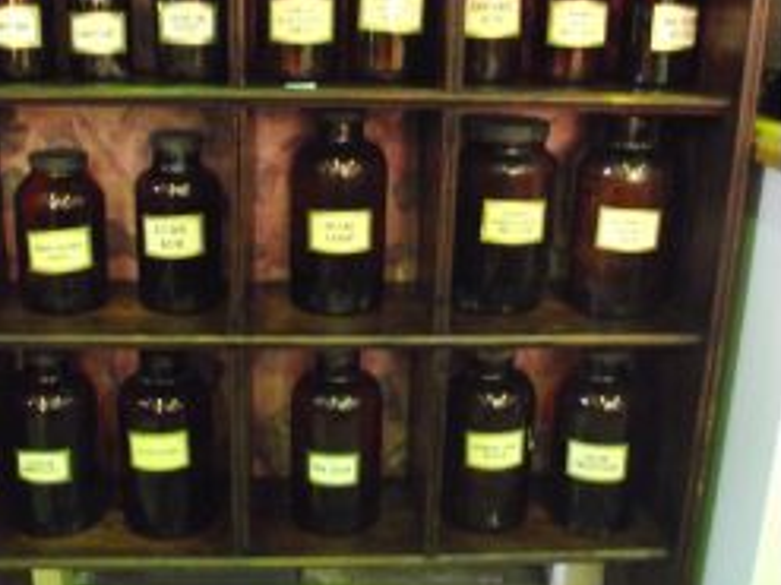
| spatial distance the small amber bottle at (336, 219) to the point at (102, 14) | 34 cm |
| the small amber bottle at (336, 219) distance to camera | 117 cm |
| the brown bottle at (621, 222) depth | 118 cm |
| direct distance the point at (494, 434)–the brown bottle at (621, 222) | 29 cm |
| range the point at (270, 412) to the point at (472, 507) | 32 cm |
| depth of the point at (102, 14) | 113 cm |
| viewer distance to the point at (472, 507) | 127 cm |
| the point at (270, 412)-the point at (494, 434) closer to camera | the point at (494, 434) |
